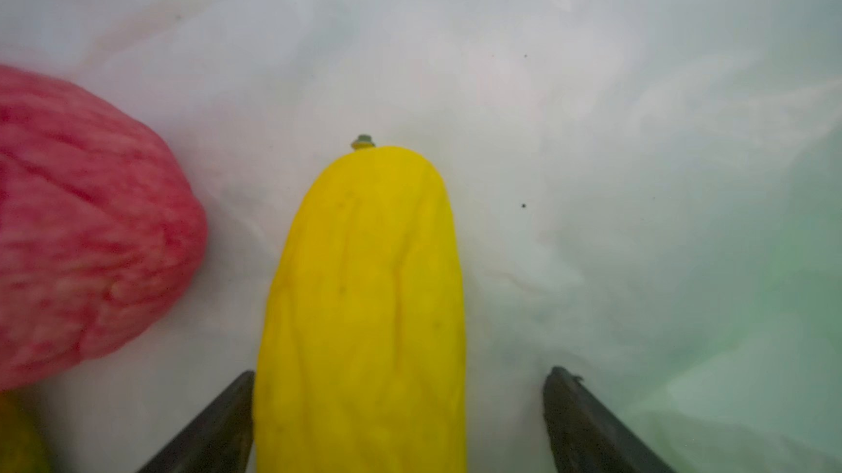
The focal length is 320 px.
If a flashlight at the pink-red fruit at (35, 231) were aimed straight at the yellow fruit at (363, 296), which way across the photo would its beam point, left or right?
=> Right.
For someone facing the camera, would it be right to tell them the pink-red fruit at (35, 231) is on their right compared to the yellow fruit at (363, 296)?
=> Yes.
